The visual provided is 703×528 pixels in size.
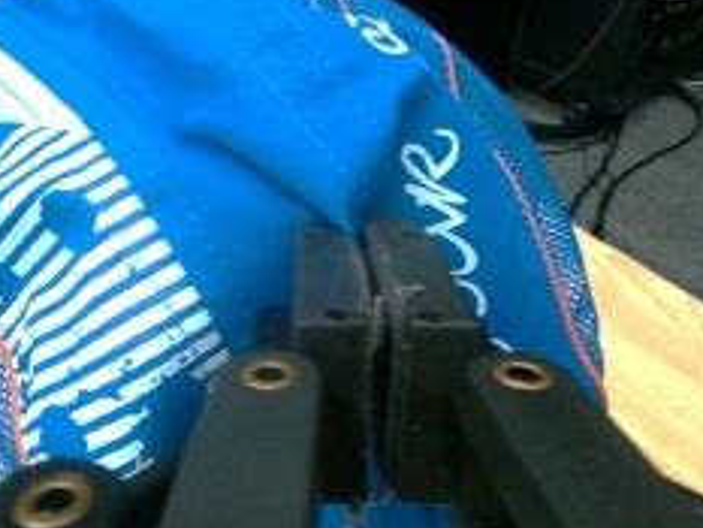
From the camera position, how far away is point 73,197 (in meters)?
0.10

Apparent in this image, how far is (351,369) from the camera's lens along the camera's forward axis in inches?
3.17

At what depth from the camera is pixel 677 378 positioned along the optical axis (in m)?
0.40

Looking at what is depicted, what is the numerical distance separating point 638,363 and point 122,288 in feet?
1.24

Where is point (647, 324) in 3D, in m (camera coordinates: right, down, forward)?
(0.183, 0.037, 0.428)

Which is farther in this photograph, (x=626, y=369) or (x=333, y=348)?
(x=626, y=369)

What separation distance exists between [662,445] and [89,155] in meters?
0.36

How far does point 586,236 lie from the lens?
0.48 metres

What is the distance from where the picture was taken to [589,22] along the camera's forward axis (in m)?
1.40

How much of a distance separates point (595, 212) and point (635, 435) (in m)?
1.17

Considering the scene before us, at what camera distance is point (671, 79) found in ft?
5.75

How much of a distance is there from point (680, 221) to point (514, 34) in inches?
20.88

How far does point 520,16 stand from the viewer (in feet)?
4.59

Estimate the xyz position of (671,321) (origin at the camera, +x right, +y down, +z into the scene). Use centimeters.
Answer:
(19.9, 3.5, 43.1)

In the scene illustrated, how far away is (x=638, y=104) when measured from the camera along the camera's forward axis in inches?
66.36

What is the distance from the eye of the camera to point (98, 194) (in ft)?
0.31

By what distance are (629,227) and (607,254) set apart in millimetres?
1042

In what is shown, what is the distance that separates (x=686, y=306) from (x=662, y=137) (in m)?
1.39

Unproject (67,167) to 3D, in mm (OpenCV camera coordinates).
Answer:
(-44, -15, 98)
